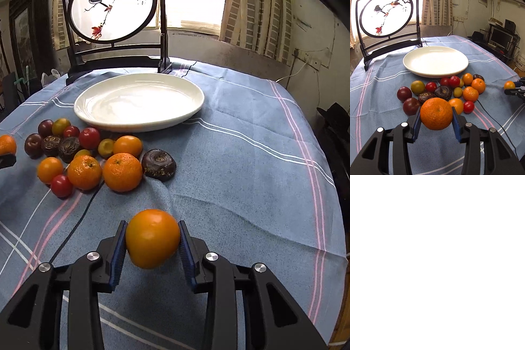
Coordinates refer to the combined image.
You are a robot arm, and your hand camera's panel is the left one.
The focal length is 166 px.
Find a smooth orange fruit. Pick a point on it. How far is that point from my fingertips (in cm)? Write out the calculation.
Where the fingertips would meet: pixel (154, 229), depth: about 12.9 cm
Smooth orange fruit: pixel (153, 238), depth: about 9.8 cm
Forward = object depth - fingertip depth = 9.8 - 12.9 = -3.1 cm
Right of the fingertips: about -0.1 cm
Down from the fingertips: about -0.3 cm
Distance = sqrt(forward^2 + right^2 + down^2) = sqrt((-3.1)^2 + (-0.1)^2 + (-0.3)^2) = 3.1 cm
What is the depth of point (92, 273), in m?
0.068
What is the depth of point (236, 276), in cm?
6.6
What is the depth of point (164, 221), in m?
0.106
